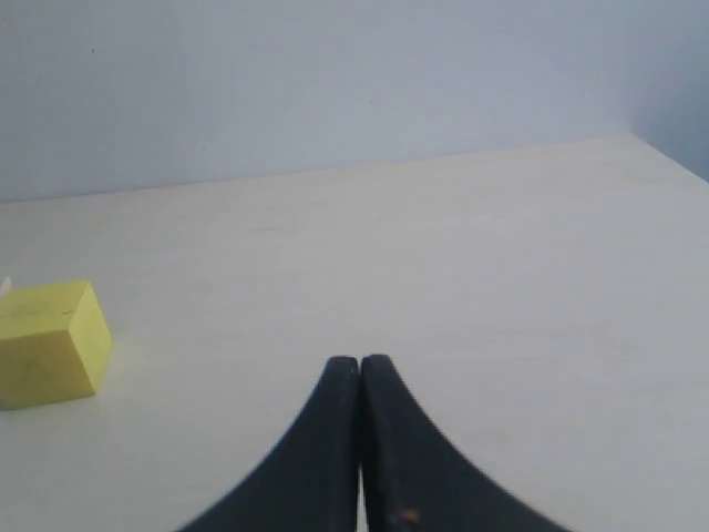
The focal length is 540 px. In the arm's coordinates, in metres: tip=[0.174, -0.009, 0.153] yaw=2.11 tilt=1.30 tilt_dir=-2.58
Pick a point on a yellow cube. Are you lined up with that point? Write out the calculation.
Yellow cube: pixel (55, 335)
Going straight down, the gripper lands: below the picture
Offset right in the picture ~ -0.202 m
Offset up in the picture ~ 0.181 m
Picture right, in the arm's axes = (cos(yaw), sin(yaw)) = (cos(2.11), sin(2.11)) = (-0.513, 0.858)
Picture up, in the arm's axes = (-sin(yaw), cos(yaw)) = (-0.858, -0.513)
Move = offset right * picture right + offset up * picture up = -0.202 * (-0.513, 0.858) + 0.181 * (-0.858, -0.513) = (-0.052, -0.266) m
Goal = tip + move = (0.174, -0.009) + (-0.052, -0.266) = (0.122, -0.275) m
Distance to move = sqrt((-0.052)**2 + (-0.266)**2) = 0.271 m
Lined up (within 0.02 m)? 0.271 >= 0.02, so no
